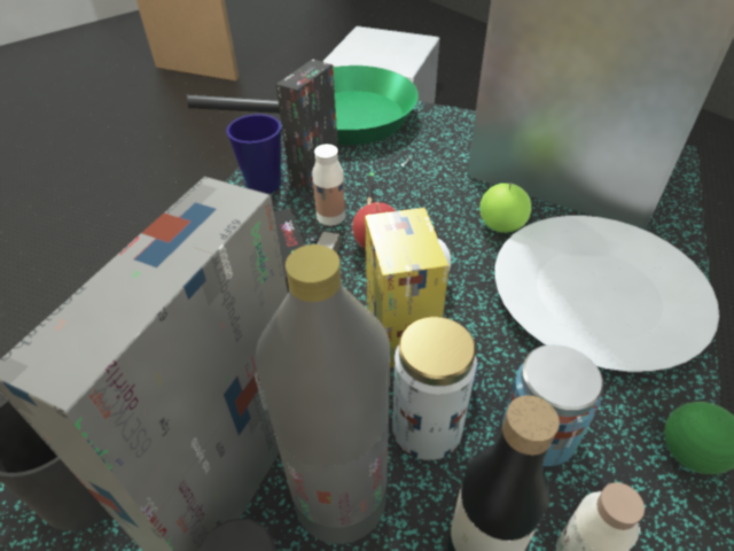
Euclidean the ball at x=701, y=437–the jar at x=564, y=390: 14.1 cm
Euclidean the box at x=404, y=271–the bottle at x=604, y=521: 26.0 cm
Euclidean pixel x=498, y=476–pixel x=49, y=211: 212.1 cm
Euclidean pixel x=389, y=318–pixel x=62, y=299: 151.2 cm
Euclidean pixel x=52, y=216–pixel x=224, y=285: 196.1 cm
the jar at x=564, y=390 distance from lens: 47.9 cm
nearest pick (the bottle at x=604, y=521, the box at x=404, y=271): the bottle
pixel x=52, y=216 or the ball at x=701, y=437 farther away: pixel x=52, y=216
